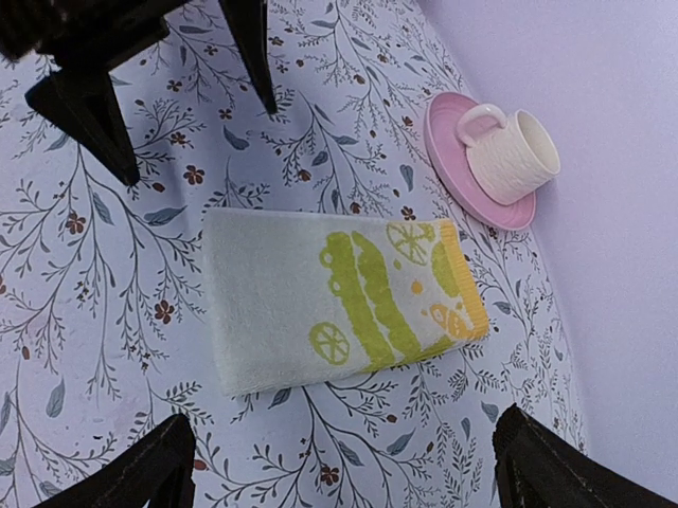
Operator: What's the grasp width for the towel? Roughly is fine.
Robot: 12 cm
